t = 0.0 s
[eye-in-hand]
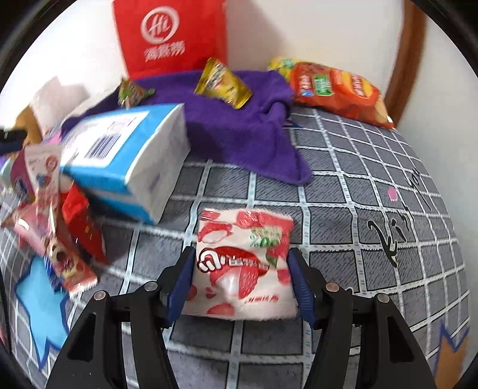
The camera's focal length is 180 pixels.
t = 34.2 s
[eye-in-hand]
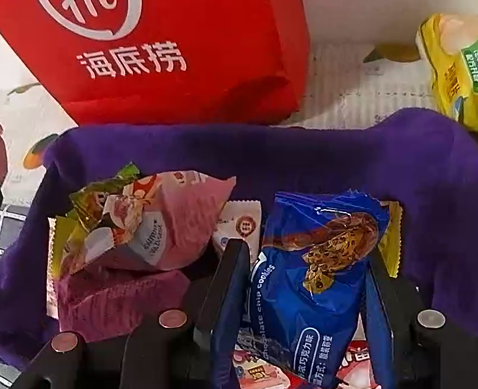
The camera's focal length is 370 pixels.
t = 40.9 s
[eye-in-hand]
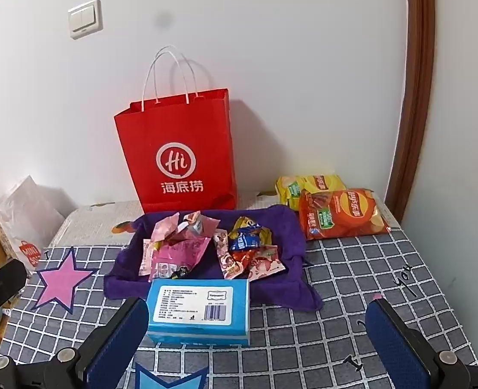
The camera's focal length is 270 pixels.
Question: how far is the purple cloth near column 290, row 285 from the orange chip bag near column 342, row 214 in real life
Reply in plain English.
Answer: The segment joining the orange chip bag near column 342, row 214 and the purple cloth near column 290, row 285 has a length of 0.207 m.

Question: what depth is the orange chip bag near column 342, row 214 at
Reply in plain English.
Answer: The camera sees the orange chip bag near column 342, row 214 at a depth of 0.512 m.

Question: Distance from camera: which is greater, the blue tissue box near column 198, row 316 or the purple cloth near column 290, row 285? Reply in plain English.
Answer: Depth comparison of the blue tissue box near column 198, row 316 and the purple cloth near column 290, row 285: the farther is the purple cloth.

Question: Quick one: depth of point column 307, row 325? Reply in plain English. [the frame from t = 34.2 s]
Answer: Relative to the camera, point column 307, row 325 sits at a depth of 0.097 m.

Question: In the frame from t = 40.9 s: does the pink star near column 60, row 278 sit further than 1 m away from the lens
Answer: nope

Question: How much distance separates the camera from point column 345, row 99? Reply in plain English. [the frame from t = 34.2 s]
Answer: From where the picture was taken, point column 345, row 99 is about 0.285 m away.

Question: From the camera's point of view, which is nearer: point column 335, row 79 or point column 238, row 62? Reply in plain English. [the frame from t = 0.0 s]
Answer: Of point column 335, row 79 and point column 238, row 62, the shallower in depth is point column 335, row 79.

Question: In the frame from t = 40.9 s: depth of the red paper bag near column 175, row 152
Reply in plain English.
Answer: Along the camera's viewing axis, the red paper bag near column 175, row 152 is 0.520 m out.

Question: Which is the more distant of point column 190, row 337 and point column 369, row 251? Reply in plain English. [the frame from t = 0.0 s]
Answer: For point column 190, row 337 versus point column 369, row 251, the deeper object is point column 369, row 251.

